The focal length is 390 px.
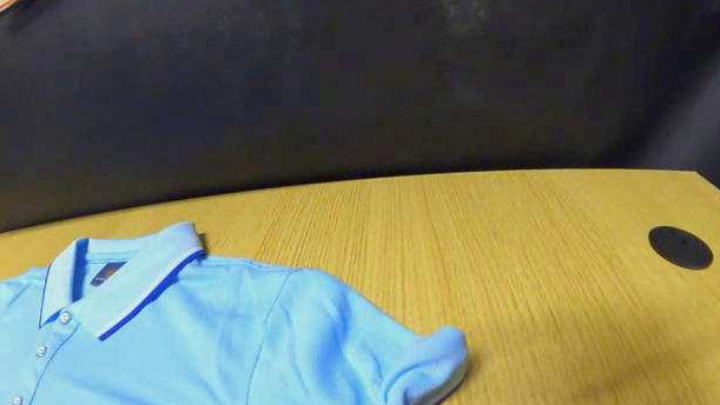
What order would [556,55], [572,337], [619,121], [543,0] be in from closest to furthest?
[572,337]
[543,0]
[556,55]
[619,121]

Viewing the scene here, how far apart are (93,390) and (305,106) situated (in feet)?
0.92

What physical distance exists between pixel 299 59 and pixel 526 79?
0.606 ft

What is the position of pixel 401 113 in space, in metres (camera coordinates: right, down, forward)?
(0.033, -0.085, 0.306)

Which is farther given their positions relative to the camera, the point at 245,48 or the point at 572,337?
the point at 245,48

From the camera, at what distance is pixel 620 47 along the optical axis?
25.5cm

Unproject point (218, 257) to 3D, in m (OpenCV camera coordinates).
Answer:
(-0.103, 0.042, 0.256)

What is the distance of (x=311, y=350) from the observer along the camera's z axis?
16.7 cm

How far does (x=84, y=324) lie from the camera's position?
7.90 inches

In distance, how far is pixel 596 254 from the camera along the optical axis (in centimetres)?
19.6

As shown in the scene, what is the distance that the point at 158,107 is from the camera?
29.6 centimetres

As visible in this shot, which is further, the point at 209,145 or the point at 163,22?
the point at 209,145

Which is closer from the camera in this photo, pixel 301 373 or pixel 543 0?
pixel 301 373

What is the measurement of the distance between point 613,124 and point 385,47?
0.23 meters

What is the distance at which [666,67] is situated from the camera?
260 mm

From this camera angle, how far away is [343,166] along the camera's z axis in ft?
1.11

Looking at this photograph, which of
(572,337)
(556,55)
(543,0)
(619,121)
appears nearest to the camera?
(572,337)

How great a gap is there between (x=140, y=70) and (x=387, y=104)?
0.725 ft

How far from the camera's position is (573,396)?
117mm

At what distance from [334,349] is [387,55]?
240mm

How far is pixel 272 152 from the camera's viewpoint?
32.9cm

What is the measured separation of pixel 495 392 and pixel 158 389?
17.1 cm

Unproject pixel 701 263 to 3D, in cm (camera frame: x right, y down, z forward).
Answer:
(22.6, 3.4, 17.0)
